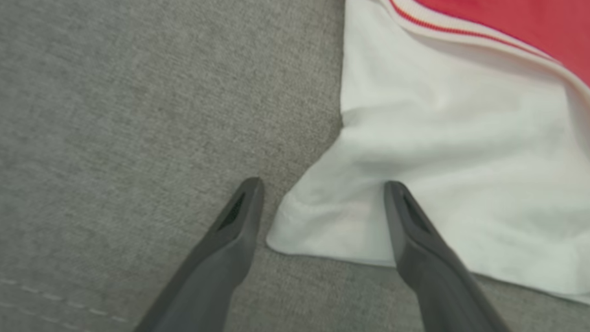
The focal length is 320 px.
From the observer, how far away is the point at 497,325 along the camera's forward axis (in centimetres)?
5.7

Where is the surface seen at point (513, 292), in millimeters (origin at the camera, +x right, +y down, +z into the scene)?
(74, 43, 100)

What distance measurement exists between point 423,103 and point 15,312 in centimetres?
13.4

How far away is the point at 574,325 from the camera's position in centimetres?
10.2

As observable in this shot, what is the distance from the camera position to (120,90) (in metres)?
0.093

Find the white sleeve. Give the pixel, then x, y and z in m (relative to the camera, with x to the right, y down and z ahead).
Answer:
(470,164), at (0.059, -0.001, 0.102)

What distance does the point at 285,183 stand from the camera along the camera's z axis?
0.317 feet

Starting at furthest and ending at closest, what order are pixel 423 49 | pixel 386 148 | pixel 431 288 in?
pixel 423 49, pixel 386 148, pixel 431 288

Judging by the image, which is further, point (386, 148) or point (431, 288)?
point (386, 148)

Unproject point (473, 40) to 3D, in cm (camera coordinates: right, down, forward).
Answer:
(6.6, -4.6, 11.2)

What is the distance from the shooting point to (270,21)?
109 millimetres

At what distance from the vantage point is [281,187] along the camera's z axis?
0.316 feet

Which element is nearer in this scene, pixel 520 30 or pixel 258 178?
pixel 258 178

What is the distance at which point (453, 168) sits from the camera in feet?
0.330

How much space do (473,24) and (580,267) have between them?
0.321 ft

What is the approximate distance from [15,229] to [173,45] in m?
0.067

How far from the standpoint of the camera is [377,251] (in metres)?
0.095

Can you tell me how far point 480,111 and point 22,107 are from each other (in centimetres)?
13.7
